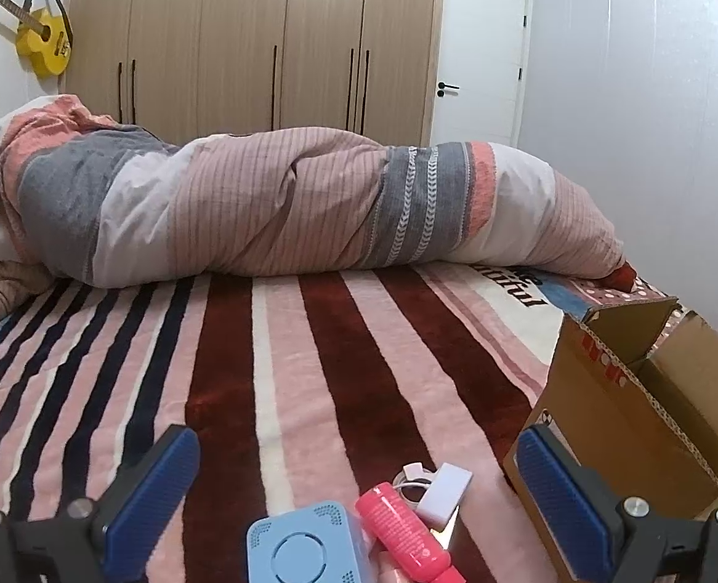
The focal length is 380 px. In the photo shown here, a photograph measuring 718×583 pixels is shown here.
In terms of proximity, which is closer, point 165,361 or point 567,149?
point 165,361

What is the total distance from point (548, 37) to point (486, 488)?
3.116 m

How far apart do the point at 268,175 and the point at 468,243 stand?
0.344 m

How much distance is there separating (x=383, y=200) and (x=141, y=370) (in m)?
0.423

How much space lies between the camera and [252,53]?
5.386ft

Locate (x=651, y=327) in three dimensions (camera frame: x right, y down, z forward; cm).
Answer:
(25.0, 2.6, 25.0)

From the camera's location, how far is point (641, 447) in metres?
0.150

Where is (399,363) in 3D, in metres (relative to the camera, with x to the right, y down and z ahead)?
(0.048, 0.083, 0.431)

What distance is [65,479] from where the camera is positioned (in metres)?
0.244

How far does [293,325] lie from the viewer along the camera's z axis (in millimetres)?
503

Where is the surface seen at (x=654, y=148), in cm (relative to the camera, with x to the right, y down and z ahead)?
(164.8, -84.0, 152.0)

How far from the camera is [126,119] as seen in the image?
1.613m

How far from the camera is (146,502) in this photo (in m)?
0.069

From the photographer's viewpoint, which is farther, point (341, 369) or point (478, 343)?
point (478, 343)

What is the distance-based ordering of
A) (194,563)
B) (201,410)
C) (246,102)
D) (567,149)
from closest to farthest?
(194,563)
(201,410)
(246,102)
(567,149)

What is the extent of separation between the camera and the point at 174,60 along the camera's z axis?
5.054 ft

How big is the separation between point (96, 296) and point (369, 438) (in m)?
0.542

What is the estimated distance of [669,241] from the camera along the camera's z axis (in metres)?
1.523

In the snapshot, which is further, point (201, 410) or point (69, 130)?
point (69, 130)

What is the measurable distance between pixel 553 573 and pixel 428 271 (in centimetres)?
52.6

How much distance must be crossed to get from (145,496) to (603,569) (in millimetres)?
105

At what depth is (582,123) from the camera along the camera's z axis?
2.043 meters

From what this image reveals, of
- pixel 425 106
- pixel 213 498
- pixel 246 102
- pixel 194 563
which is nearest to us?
pixel 194 563
